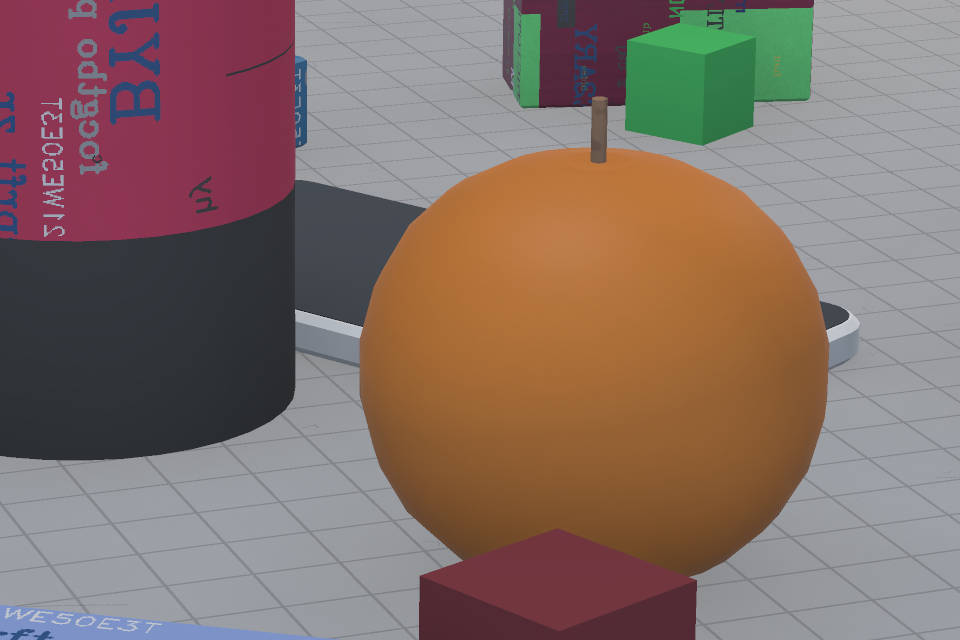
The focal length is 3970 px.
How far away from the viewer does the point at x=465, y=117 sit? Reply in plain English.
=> The picture puts the point at x=465, y=117 at a depth of 91.4 cm.
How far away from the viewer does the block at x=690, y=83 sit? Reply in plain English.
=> The picture puts the block at x=690, y=83 at a depth of 89.0 cm.
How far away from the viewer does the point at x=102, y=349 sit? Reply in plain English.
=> The picture puts the point at x=102, y=349 at a depth of 68.7 cm.
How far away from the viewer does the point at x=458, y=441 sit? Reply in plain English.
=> The picture puts the point at x=458, y=441 at a depth of 60.7 cm.
